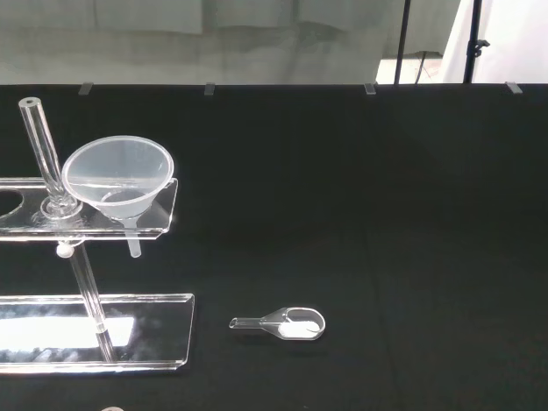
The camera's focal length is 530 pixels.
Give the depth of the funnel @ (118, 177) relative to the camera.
0.489m
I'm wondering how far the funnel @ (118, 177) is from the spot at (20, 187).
0.092m
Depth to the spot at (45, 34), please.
1.219m
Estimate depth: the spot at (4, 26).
1.199m
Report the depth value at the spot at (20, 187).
0.497m
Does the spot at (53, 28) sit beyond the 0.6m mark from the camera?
Yes
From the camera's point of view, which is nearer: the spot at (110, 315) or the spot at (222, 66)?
The spot at (110, 315)
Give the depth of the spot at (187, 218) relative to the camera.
0.742m
